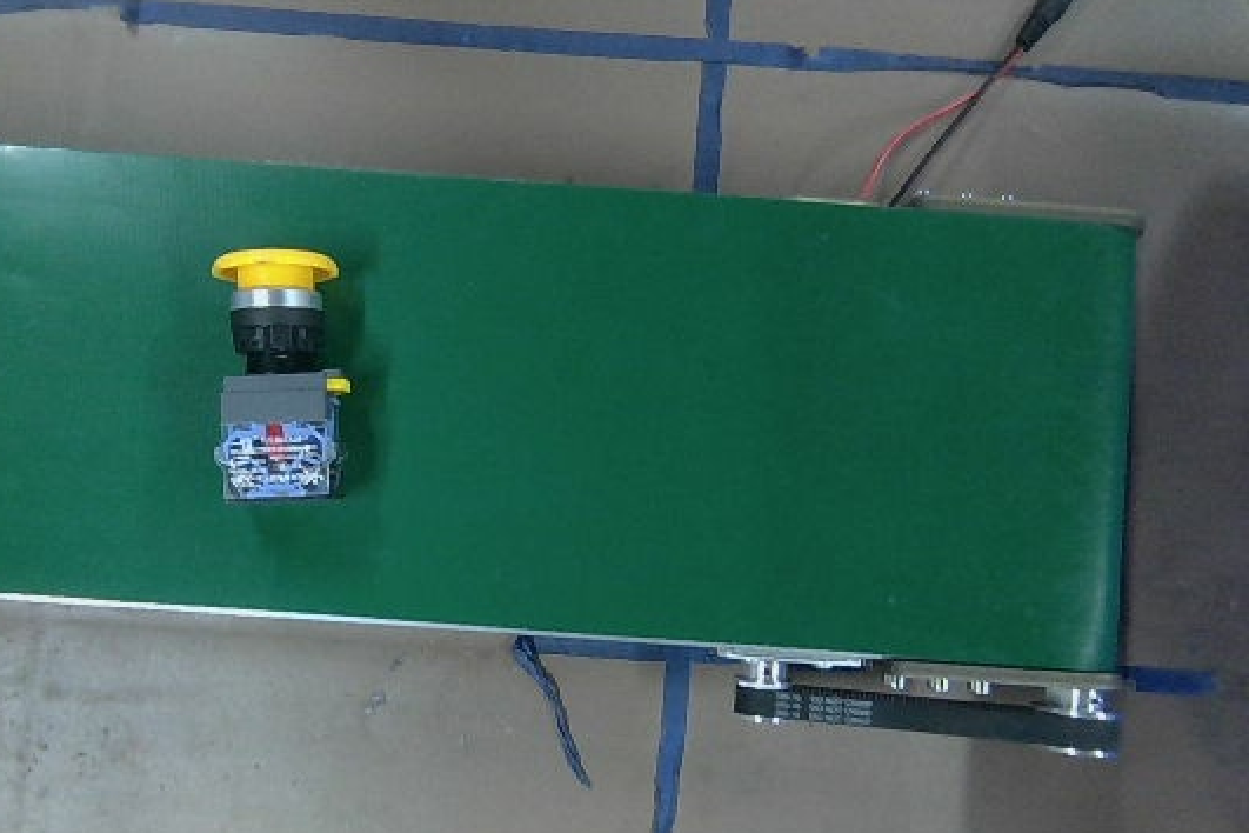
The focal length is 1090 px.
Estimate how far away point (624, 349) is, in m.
0.363
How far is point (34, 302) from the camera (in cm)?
36.2
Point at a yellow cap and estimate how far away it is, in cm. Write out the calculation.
Pixel: (252, 267)
Opposite edges: (212, 267), (337, 271)
Size in pixels = √((337 − 212)² + (271 − 267)²) = 125 px
True size ≈ 3.9 cm
Distance = focal length × true size / size in pixels = 1090 × 3.9 / 125 = 34.0 cm
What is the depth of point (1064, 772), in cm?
43.0
